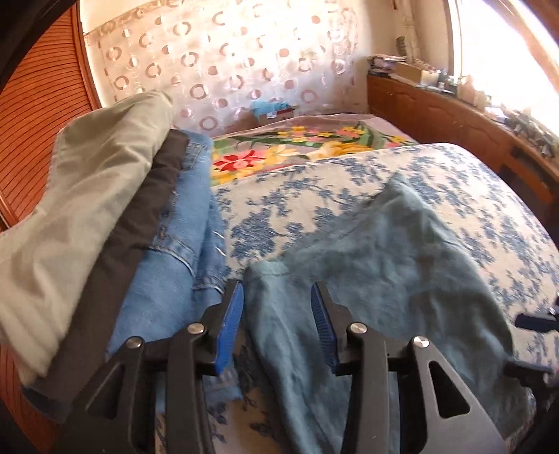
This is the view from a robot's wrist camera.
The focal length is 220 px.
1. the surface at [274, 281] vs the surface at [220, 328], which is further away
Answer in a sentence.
The more distant is the surface at [274, 281].
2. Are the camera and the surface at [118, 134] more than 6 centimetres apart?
yes
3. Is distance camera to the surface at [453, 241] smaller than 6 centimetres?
no
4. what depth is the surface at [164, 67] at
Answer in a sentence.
The surface at [164, 67] sits about 117.7 centimetres away.
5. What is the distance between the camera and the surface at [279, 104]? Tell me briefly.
About 162.7 centimetres.
